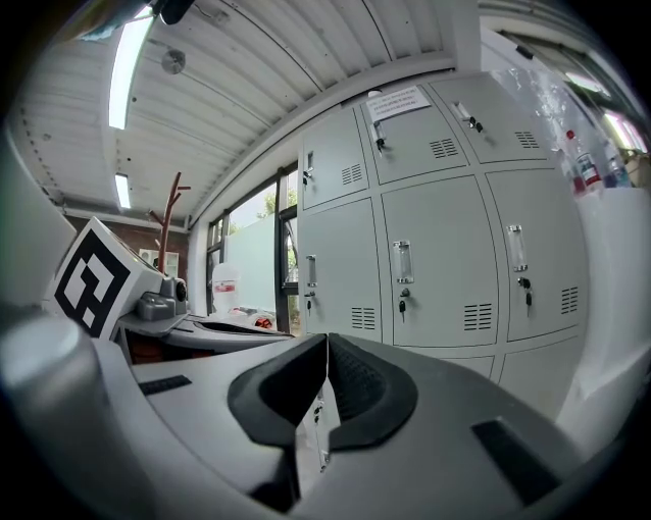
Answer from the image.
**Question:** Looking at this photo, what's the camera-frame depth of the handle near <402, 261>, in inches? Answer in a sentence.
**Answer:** Relative to the camera, the handle near <402, 261> sits at a depth of 14.4 in.

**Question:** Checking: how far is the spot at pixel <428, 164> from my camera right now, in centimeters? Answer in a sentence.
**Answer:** The range from the camera to the spot at pixel <428, 164> is 33.5 cm.

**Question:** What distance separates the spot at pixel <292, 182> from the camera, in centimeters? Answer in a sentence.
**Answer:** From the viewpoint of this photo, the spot at pixel <292, 182> is 178.5 cm away.

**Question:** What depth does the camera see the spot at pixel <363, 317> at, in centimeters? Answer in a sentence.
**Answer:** The distance between the lens and the spot at pixel <363, 317> is 40.7 cm.

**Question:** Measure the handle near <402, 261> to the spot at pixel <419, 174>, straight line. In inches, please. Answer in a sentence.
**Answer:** Measured in 3D, the distance from the handle near <402, 261> to the spot at pixel <419, 174> is 9.6 in.

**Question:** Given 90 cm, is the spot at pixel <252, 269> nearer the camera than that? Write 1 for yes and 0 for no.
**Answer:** 0

